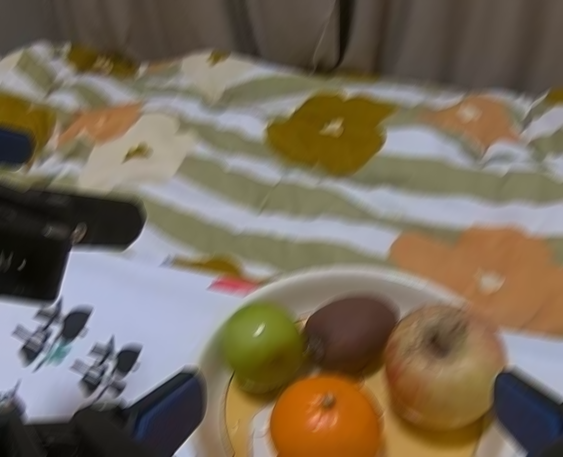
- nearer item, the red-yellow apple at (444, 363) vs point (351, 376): The red-yellow apple at (444, 363)
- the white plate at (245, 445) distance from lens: 262 mm
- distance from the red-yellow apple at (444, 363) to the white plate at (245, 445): 126 mm
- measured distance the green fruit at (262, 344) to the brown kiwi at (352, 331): 57 mm
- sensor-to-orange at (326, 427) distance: 223 mm
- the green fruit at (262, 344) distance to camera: 271 mm
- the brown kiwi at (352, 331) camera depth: 288 mm
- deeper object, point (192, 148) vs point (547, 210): Point (192, 148)
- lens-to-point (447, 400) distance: 226 mm
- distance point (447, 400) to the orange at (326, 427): 65 mm
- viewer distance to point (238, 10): 1284 mm
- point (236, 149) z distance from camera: 926 mm
